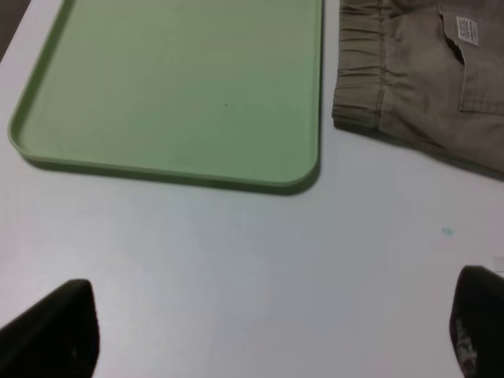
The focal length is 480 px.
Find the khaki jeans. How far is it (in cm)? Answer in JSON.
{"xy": [420, 71], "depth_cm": 44.7}
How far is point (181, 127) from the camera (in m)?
0.430
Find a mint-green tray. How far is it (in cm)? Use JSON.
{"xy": [177, 88], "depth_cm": 45.2}
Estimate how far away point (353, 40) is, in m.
0.472
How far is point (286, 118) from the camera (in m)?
0.442
